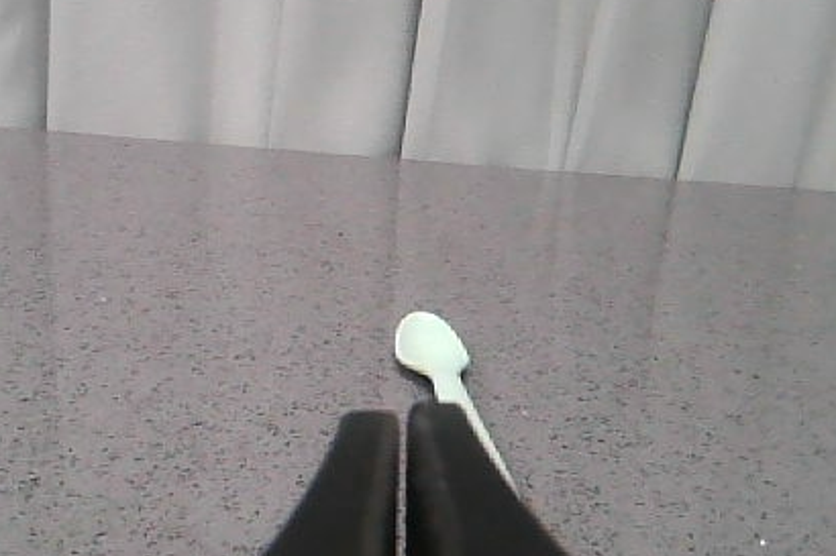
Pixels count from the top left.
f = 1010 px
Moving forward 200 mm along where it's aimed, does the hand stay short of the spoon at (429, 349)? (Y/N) Y
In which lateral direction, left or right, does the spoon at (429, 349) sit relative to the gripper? right
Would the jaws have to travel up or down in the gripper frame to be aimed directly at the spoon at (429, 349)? down
